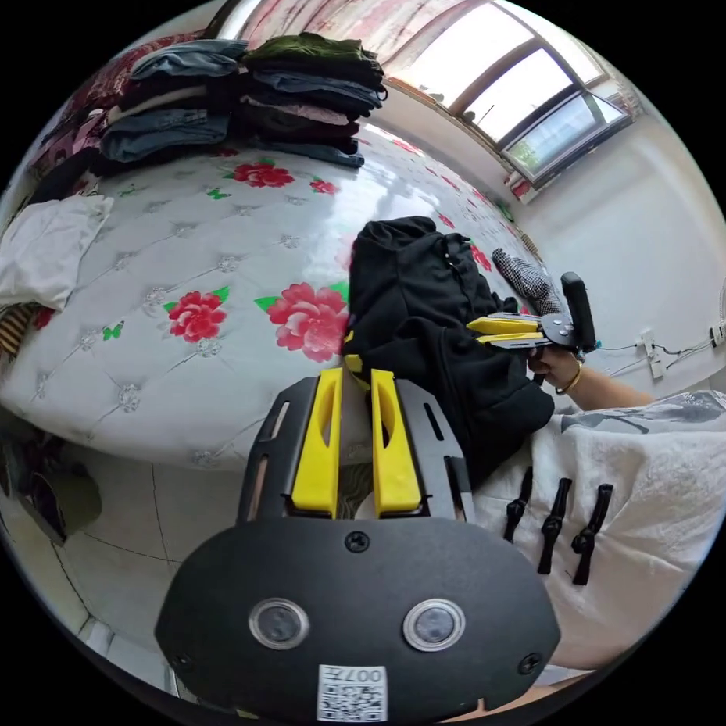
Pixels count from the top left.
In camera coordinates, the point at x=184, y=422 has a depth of 0.19 metres.
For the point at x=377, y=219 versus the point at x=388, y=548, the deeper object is the point at x=377, y=219.
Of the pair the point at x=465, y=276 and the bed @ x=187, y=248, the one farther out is the point at x=465, y=276.
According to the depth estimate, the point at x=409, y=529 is 0.05 metres from the camera.
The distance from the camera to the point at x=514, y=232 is 1.48 metres.
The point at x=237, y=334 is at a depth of 0.26 metres.
